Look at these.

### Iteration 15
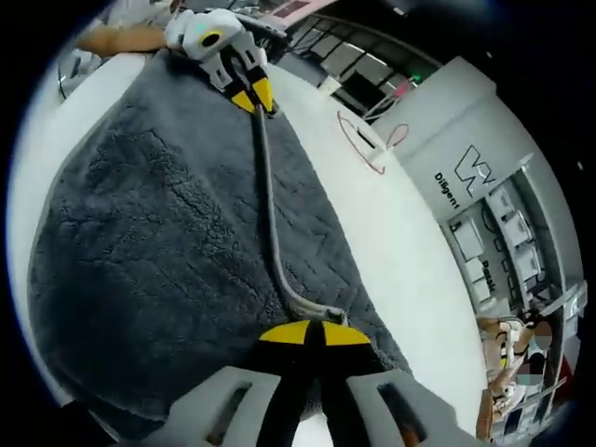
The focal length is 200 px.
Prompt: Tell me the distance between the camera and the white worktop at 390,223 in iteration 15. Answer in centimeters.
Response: 32.2 centimetres.


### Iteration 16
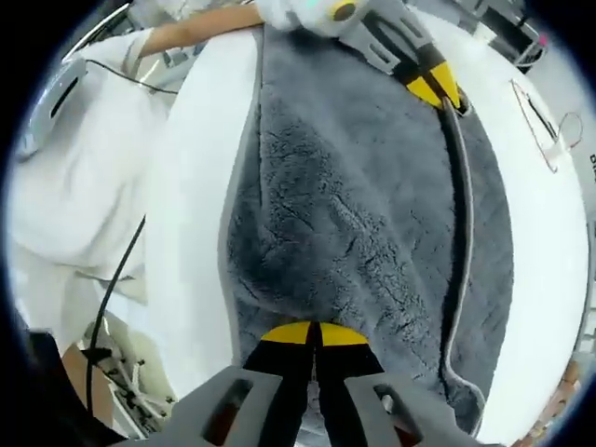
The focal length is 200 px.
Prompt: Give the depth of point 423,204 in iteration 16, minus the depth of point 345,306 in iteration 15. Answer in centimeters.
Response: -2.0 centimetres.

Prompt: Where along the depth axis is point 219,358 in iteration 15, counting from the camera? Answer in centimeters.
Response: 7.6 centimetres.

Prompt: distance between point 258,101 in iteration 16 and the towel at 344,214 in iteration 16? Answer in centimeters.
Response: 12.2 centimetres.

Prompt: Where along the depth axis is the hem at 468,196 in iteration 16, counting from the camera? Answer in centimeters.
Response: 11.4 centimetres.

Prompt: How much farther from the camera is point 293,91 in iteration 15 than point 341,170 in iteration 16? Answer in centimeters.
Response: 29.2 centimetres.

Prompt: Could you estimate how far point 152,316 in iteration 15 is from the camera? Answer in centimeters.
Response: 6.5 centimetres.

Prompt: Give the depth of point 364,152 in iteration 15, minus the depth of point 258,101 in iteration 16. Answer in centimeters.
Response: 35.5 centimetres.

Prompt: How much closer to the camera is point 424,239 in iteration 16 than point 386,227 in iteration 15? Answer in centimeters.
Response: 18.2 centimetres.

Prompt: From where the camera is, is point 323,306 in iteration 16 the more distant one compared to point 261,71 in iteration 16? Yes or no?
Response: No.

